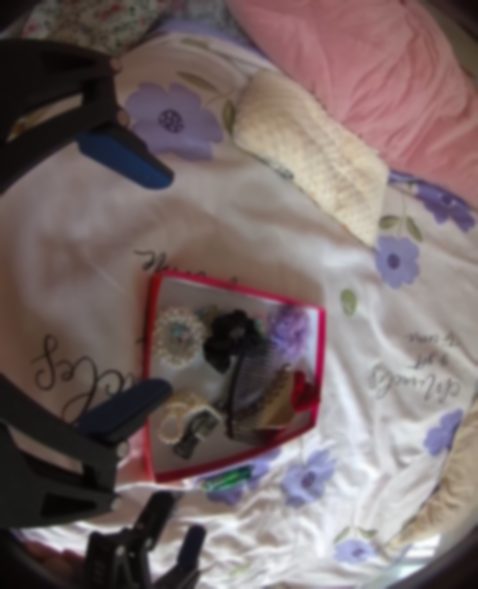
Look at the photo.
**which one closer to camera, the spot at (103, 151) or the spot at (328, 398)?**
the spot at (103, 151)

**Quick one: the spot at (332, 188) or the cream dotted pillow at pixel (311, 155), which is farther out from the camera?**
the spot at (332, 188)

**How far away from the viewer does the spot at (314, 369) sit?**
35.4 centimetres

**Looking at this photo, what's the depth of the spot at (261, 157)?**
31.0 centimetres

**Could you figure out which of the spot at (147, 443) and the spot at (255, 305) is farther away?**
the spot at (255, 305)

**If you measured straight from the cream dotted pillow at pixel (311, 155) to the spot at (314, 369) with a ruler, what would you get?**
36.6 centimetres

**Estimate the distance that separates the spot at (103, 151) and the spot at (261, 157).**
29.9 centimetres

